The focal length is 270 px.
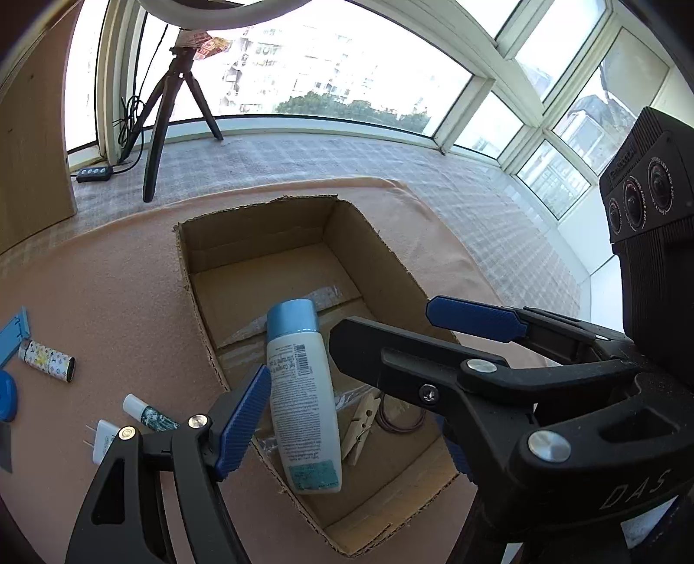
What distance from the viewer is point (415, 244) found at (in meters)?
0.379

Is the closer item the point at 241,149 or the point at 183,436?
the point at 183,436

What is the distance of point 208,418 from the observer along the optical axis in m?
0.071

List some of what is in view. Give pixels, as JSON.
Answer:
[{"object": "white plug", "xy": [104, 440]}]

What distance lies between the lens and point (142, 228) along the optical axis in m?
0.222

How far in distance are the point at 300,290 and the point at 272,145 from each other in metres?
0.313

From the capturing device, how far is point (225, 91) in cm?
33.6

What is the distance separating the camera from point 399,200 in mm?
437

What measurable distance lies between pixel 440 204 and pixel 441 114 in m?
0.449

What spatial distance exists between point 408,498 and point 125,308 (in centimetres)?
27.6

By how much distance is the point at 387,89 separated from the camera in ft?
1.688

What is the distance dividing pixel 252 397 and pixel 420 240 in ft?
1.162

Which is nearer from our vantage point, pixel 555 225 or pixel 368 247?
pixel 368 247

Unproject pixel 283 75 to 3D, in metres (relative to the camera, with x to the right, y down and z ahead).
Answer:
(-0.126, -0.422, 0.370)

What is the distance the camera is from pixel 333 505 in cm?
15.7

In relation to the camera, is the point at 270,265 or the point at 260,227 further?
the point at 270,265

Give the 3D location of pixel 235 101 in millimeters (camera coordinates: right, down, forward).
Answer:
(-209, -360, 364)

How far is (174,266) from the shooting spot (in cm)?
21.9
